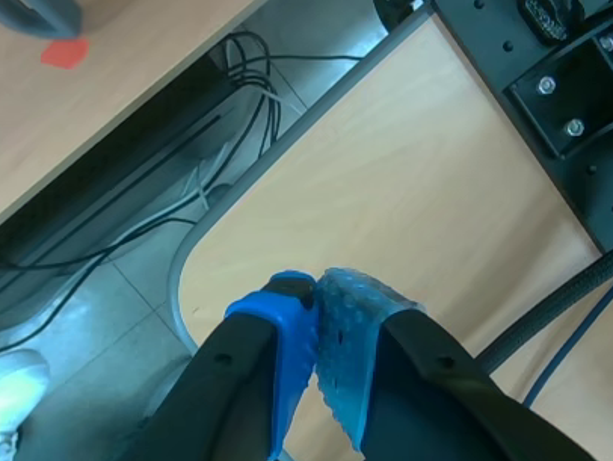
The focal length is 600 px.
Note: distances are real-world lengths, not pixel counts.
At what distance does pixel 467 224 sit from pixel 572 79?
0.100 meters

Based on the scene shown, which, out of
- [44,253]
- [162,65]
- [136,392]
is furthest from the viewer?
[136,392]

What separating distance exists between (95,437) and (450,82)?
3.211 feet

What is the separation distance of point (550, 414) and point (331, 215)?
0.195 metres

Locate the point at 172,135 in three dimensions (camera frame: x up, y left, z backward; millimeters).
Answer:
(86, 121, -538)

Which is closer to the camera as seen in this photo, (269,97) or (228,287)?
(228,287)

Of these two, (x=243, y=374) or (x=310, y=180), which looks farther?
(x=310, y=180)

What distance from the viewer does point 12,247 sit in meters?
0.503

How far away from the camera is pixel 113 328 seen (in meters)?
1.059

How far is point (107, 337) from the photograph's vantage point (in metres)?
1.059

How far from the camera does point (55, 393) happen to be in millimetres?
1057

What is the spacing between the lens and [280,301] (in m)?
0.110

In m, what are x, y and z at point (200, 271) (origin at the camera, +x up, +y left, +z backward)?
(-0.025, 0.065, -0.358)

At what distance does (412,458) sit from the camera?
0.093m

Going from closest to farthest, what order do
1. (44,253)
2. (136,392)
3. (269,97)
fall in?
(44,253)
(269,97)
(136,392)

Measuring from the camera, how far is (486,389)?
0.084 metres

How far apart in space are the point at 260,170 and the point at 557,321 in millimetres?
211

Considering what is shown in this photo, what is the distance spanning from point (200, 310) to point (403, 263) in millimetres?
129

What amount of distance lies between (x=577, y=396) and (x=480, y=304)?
0.092 metres

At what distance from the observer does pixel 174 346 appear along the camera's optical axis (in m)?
1.073

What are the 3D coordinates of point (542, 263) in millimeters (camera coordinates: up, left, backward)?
(-21, -147, -382)

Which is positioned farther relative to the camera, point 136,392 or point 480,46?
point 136,392

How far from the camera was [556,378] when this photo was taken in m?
0.389
